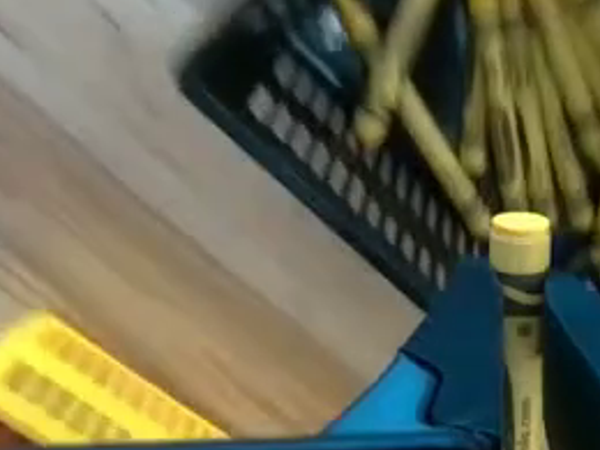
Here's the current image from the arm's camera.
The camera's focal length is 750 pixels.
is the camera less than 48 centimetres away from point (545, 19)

Yes

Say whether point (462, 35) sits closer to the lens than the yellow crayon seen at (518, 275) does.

No

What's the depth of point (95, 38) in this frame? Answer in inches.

9.3 inches

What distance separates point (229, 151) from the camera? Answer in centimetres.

24.8 centimetres

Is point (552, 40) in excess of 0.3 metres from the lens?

No

